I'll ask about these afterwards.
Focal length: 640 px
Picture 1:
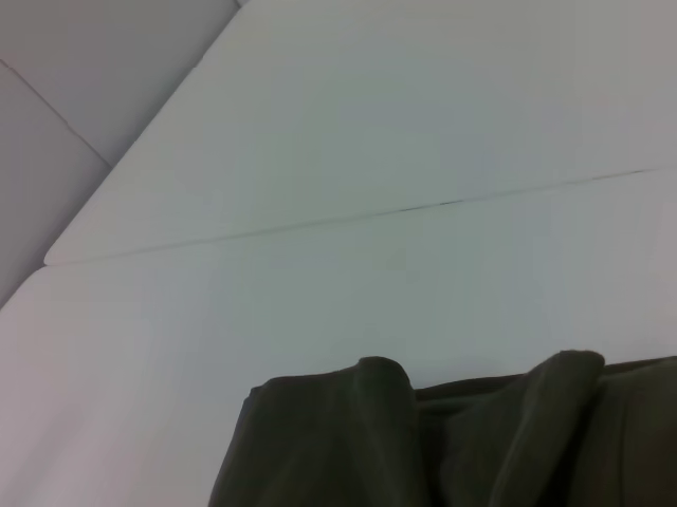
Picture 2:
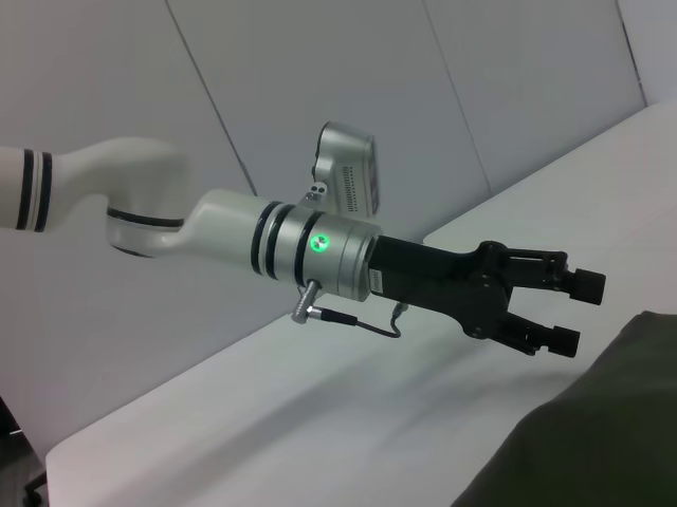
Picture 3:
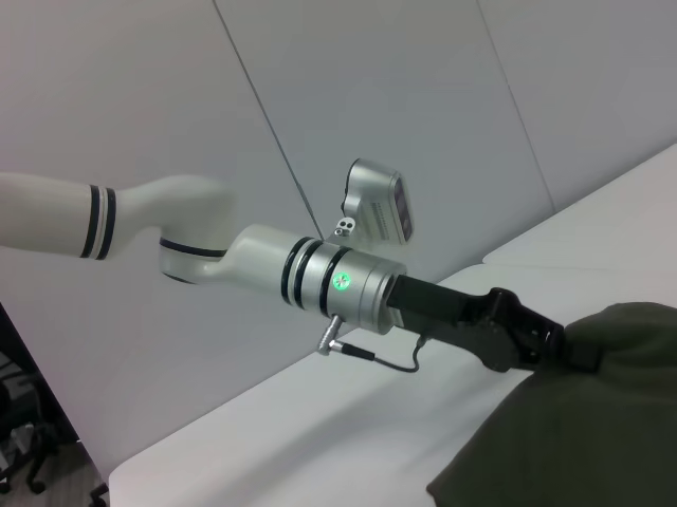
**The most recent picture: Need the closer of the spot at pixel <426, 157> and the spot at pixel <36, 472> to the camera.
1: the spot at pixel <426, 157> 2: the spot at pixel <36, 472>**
1

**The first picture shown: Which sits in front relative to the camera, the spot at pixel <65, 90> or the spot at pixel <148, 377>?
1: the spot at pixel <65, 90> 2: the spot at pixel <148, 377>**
2

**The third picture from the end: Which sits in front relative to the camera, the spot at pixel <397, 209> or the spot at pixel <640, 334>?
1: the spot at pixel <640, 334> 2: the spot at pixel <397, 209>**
1

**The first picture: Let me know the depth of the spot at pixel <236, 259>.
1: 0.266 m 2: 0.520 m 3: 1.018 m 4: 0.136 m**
2

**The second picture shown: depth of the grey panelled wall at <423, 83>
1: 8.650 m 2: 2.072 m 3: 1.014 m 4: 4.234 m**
3

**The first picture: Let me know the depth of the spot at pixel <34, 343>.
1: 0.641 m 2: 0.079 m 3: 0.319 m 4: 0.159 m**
1

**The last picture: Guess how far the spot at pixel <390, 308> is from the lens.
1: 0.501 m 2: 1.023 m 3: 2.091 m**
1

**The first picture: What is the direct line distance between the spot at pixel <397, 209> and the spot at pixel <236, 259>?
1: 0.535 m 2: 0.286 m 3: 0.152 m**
3

